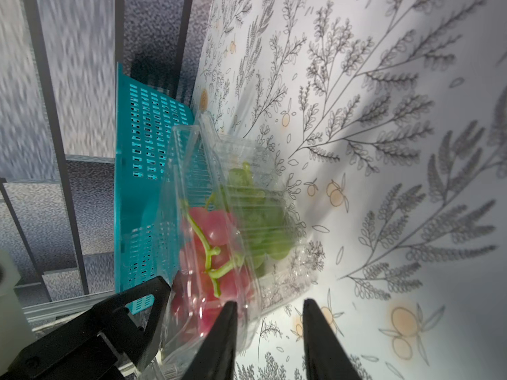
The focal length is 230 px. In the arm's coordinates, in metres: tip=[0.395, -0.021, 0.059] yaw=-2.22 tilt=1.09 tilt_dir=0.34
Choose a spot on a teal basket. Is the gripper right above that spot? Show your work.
Teal basket: pixel (149, 111)
Where the gripper would land: (347, 288)
Error right in the image ≈ -0.250 m
Error up in the image ≈ 0.147 m
Image right, in the arm's axes = (cos(yaw), sin(yaw)) = (cos(-2.22), sin(-2.22)) = (-0.605, -0.797)
Image up, in the arm's axes = (-sin(yaw), cos(yaw)) = (0.797, -0.605)
Move = error right · image right + error up · image up = -0.250 · (-0.605, -0.797) + 0.147 · (0.797, -0.605) = (0.268, 0.110) m
New position = tip + move = (0.395, -0.021) + (0.268, 0.110) = (0.663, 0.089) m
Distance to move = √(0.268² + 0.110²) = 0.290 m
Lined up (within 0.02 m)? 0.290 ≥ 0.02, so no
